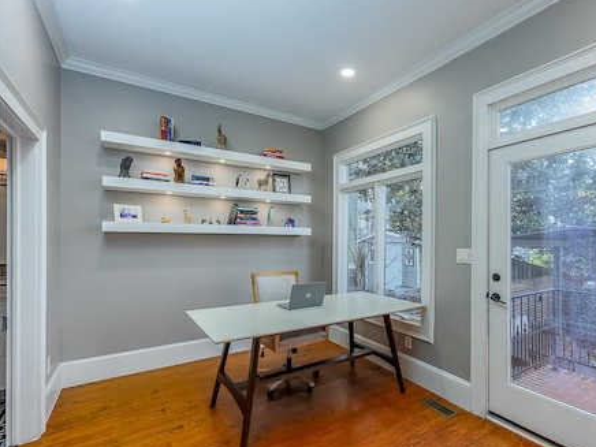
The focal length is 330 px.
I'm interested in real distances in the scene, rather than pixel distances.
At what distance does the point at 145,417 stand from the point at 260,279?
4.51 feet

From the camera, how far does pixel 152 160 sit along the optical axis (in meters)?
3.62

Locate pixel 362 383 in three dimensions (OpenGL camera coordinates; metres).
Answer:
(0.61, -1.48, -2.88)

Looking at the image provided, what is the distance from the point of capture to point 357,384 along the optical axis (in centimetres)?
286

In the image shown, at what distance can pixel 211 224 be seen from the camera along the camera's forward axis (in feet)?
12.0

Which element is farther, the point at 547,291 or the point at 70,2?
the point at 70,2

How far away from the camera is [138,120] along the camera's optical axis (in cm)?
357

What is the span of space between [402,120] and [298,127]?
1.59m

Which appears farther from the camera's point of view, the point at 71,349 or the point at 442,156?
the point at 71,349

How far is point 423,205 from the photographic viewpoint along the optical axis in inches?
113

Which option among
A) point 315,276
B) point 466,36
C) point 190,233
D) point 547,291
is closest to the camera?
point 547,291

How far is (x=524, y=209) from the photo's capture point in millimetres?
2066

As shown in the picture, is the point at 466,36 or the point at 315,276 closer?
the point at 466,36

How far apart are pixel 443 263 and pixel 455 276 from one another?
165 millimetres

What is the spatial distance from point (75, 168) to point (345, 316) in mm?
2731

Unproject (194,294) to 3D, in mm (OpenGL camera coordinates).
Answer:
(-1059, -779, -3704)

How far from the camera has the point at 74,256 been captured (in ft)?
10.8

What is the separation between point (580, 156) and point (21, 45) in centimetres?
328

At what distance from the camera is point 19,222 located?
7.98ft

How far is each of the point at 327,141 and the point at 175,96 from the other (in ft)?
5.91

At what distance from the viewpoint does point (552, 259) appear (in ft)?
6.16

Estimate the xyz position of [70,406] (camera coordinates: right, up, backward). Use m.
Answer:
(-1.72, -1.43, -2.77)

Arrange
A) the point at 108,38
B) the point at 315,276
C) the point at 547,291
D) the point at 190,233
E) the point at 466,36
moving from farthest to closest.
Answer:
the point at 315,276
the point at 190,233
the point at 108,38
the point at 466,36
the point at 547,291
